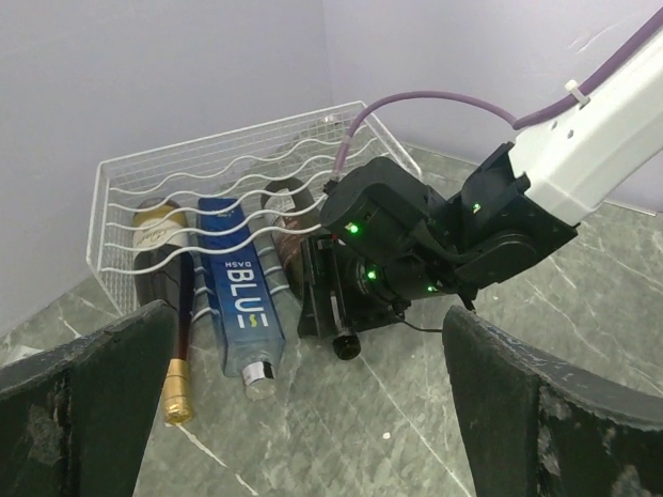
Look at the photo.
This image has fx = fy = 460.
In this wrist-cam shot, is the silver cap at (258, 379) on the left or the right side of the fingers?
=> left
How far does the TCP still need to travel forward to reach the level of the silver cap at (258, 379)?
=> 108 mm
